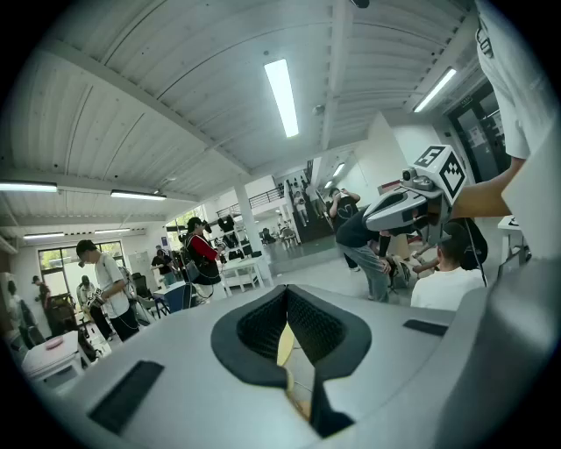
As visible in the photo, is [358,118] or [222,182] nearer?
[358,118]

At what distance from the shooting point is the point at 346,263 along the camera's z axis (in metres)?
2.659

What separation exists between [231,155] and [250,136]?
618 millimetres

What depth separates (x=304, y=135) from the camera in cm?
253.1

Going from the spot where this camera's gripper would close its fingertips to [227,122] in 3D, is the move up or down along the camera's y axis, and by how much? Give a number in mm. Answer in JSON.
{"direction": "up", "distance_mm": 1529}

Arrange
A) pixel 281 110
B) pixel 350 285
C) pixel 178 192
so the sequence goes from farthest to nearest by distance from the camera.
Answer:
pixel 178 192, pixel 350 285, pixel 281 110

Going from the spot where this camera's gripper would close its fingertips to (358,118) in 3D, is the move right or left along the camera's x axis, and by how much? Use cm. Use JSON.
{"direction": "right", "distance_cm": 169.3}

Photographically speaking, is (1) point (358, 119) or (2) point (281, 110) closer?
(2) point (281, 110)

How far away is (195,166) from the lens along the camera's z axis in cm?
234.3

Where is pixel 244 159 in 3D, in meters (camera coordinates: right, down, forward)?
(-0.859, -1.439, 2.796)

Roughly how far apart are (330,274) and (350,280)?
1.642 feet

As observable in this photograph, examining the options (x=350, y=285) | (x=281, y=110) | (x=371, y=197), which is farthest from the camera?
(x=371, y=197)

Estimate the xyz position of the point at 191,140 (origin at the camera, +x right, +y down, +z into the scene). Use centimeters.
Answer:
(-141.0, -127.3, 163.9)

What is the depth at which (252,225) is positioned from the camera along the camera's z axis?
135.88 inches

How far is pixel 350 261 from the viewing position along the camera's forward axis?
2.226 meters

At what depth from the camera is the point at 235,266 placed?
230.6 centimetres

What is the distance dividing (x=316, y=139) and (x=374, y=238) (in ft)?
8.903

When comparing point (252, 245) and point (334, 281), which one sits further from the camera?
point (252, 245)

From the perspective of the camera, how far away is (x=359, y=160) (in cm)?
373.8

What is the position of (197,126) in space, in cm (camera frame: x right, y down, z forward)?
(-119.5, -135.8, 145.1)

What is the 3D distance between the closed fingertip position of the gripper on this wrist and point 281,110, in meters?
1.787

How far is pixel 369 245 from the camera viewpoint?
1207mm

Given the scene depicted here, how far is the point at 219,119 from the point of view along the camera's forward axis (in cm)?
149.4

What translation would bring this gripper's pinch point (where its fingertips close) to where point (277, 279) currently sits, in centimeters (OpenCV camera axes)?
(-11.3, 134.0, 294.9)

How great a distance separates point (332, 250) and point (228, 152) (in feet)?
10.591

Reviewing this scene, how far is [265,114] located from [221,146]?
0.964 metres

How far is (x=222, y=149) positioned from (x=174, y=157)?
2.834ft
